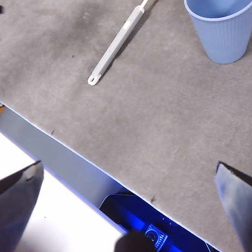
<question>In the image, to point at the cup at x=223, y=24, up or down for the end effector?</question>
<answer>up</answer>
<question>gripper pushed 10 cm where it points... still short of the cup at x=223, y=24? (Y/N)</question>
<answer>Y</answer>
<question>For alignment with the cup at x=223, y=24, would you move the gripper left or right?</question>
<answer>right</answer>
